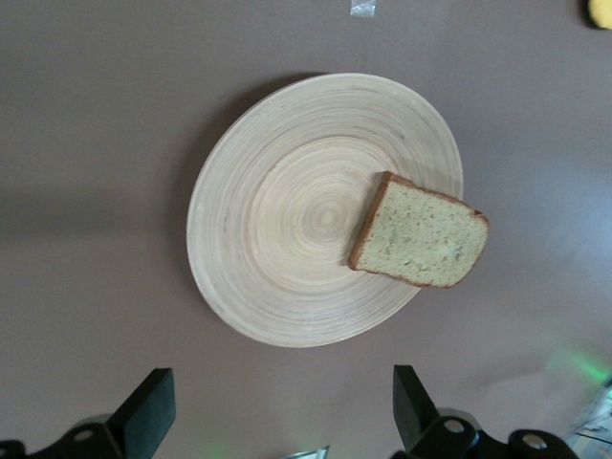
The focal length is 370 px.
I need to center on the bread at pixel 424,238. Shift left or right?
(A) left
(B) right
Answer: (B)
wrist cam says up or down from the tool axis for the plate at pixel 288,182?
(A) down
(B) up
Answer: (B)
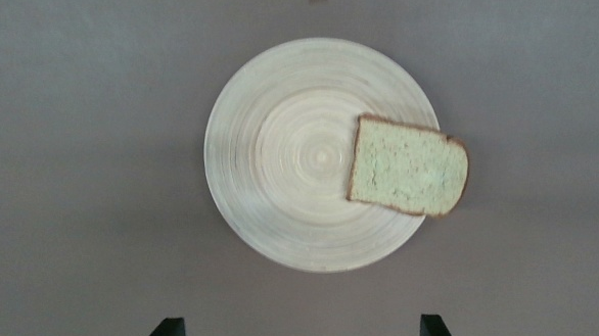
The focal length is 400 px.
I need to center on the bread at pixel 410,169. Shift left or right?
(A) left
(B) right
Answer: (B)
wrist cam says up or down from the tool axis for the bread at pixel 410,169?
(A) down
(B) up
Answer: (B)
